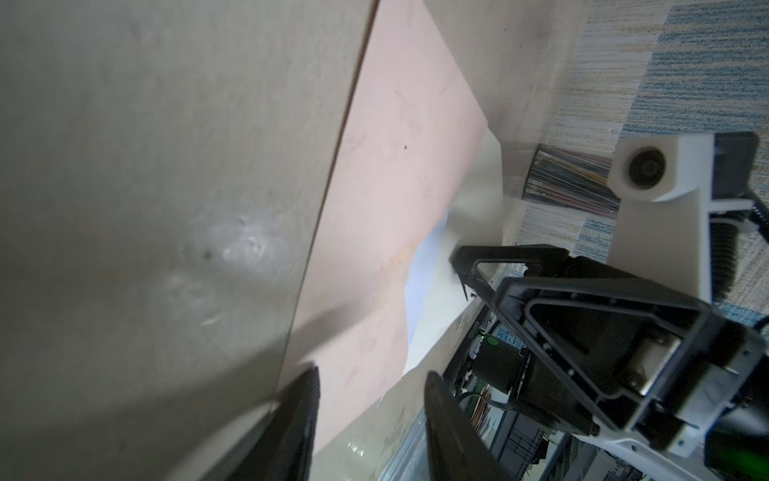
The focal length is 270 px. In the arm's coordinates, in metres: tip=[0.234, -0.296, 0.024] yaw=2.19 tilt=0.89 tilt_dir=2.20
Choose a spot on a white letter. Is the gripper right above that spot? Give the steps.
White letter: pixel (441, 297)
Spot straight below the gripper: (333, 362)
Error right in the image ≈ 0.099 m
Error up in the image ≈ -0.032 m (measured parallel to the ground, though from here the point appears above the landing spot)
Image right, in the arm's axes = (cos(yaw), sin(yaw)) = (cos(2.19), sin(2.19)) = (-0.580, 0.814)
Image up, in the arm's axes = (-sin(yaw), cos(yaw)) = (-0.814, -0.580)
Move = error right × image right + error up × image up = 0.099 × (-0.580, 0.814) + (-0.032) × (-0.814, -0.580) = (-0.031, 0.099) m
Goal = tip + move = (0.234, -0.296) + (-0.031, 0.099) = (0.203, -0.197) m
Length of the move = √((-0.031)² + 0.099²) = 0.104 m
Lined up (within 0.02 m)? 0.104 ≥ 0.02, so no
